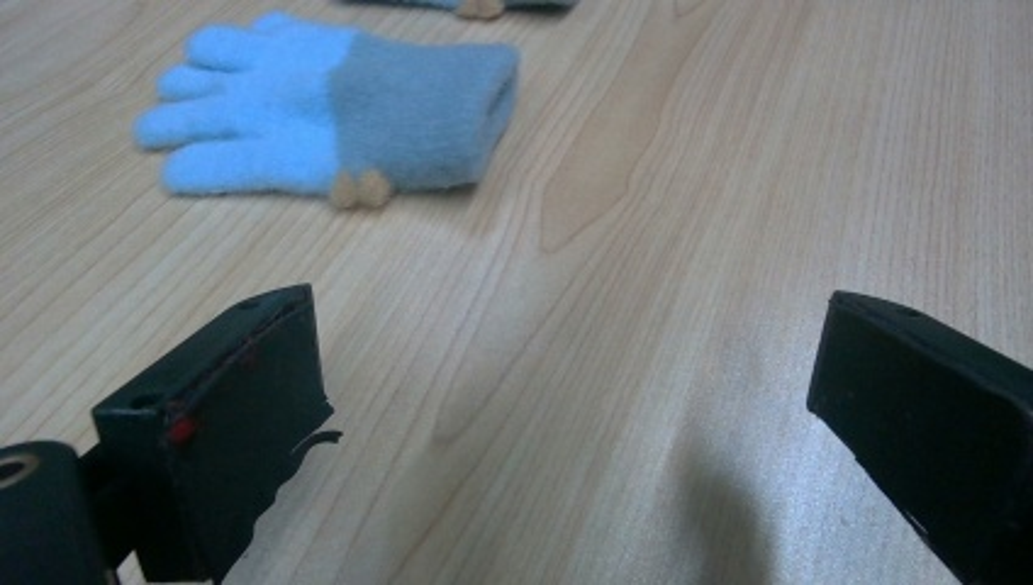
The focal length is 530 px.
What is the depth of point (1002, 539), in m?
0.060
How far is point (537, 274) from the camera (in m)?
0.144
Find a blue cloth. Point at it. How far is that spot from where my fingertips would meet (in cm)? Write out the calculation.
Where the fingertips would meet: pixel (561, 328), depth: about 11.4 cm
Blue cloth: pixel (303, 101), depth: about 16.8 cm
Forward = object depth - fingertip depth = 16.8 - 11.4 = 5.4 cm
Right of the fingertips: about -7.8 cm
Down from the fingertips: about -6.9 cm
Total distance = sqrt(forward^2 + right^2 + down^2) = sqrt(5.4^2 + (-7.8)^2 + (-6.9)^2) = 11.7 cm
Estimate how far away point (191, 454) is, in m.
0.062
